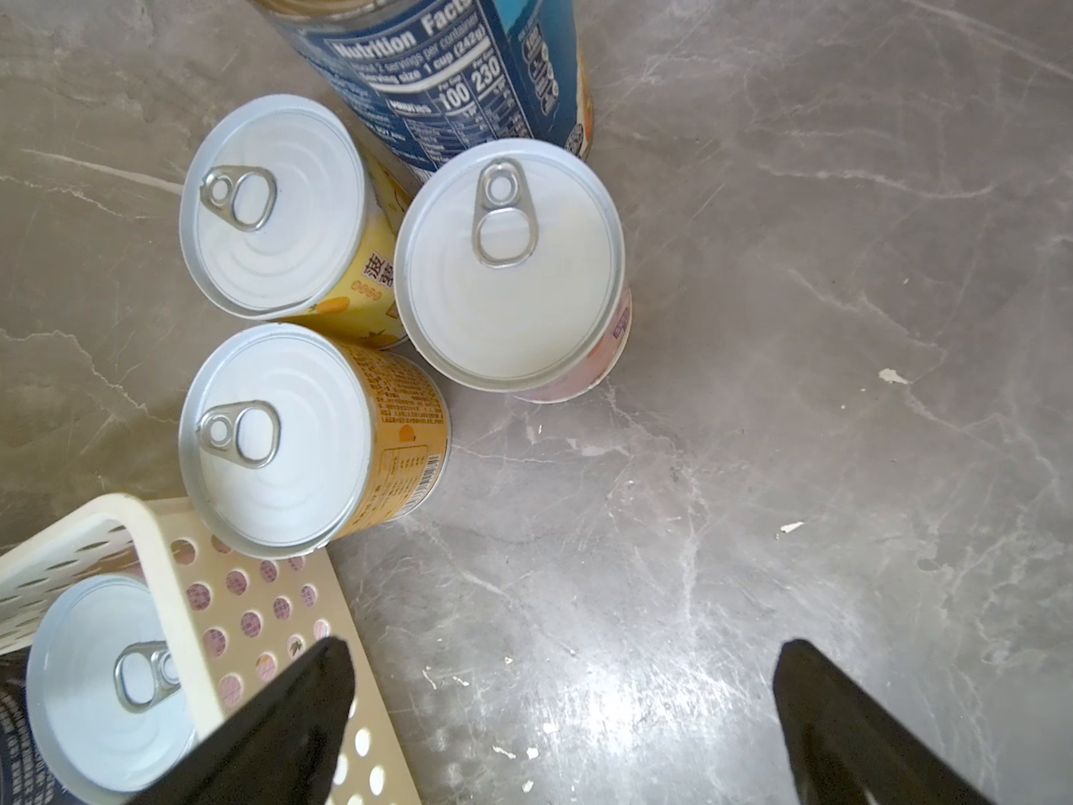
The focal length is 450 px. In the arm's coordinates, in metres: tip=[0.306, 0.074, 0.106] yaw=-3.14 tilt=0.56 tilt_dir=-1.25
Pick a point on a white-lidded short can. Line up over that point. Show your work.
White-lidded short can: at (512, 292)
Spot straight below the gripper: (600, 548)
Gap right in the image ≈ -0.023 m
Gap up in the image ≈ 0.088 m
Image right, in the arm's axes = (cos(yaw), sin(yaw)) = (cos(-3.14), sin(-3.14)) = (-1.000, -0.002)
Image up, in the arm's axes = (-sin(yaw), cos(yaw)) = (0.002, -1.000)
Move = gap right × image right + gap up × image up = -0.023 × (-1.000, -0.002) + 0.088 × (0.002, -1.000) = (0.023, -0.088) m
Target = tip + move = (0.306, 0.074) + (0.023, -0.088) = (0.329, -0.014) m
Length of the move = √(0.023² + (-0.088)²) = 0.091 m
Lined up before moving (within 0.02 m)? 0.091 ≥ 0.02, so no
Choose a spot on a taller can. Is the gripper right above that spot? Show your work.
Taller can: at (454, 74)
Spot straight below the gripper: (600, 548)
Gap right in the image ≈ -0.031 m
Gap up in the image ≈ 0.135 m
Image right, in the arm's axes = (cos(yaw), sin(yaw)) = (cos(-3.14), sin(-3.14)) = (-1.000, -0.002)
Image up, in the arm's axes = (-sin(yaw), cos(yaw)) = (0.002, -1.000)
Move = gap right × image right + gap up × image up = -0.031 × (-1.000, -0.002) + 0.135 × (0.002, -1.000) = (0.031, -0.135) m
Target = tip + move = (0.306, 0.074) + (0.031, -0.135) = (0.337, -0.061) m
Length of the move = √(0.031² + (-0.135)²) = 0.139 m
Lined up (within 0.02 m)? 0.139 ≥ 0.02, so no
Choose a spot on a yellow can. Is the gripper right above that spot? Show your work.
Yellow can: at (293, 208)
Spot straight below the gripper: (600, 548)
Gap right in the image ≈ -0.104 m
Gap up in the image ≈ 0.119 m
Image right, in the arm's axes = (cos(yaw), sin(yaw)) = (cos(-3.14), sin(-3.14)) = (-1.000, -0.002)
Image up, in the arm's axes = (-sin(yaw), cos(yaw)) = (0.002, -1.000)
Move = gap right × image right + gap up × image up = -0.104 × (-1.000, -0.002) + 0.119 × (0.002, -1.000) = (0.104, -0.119) m
Target = tip + move = (0.306, 0.074) + (0.104, -0.119) = (0.410, -0.045) m
Length of the move = √(0.104² + (-0.119)²) = 0.158 m
Lined up (within 0.02 m)? 0.158 ≥ 0.02, so no
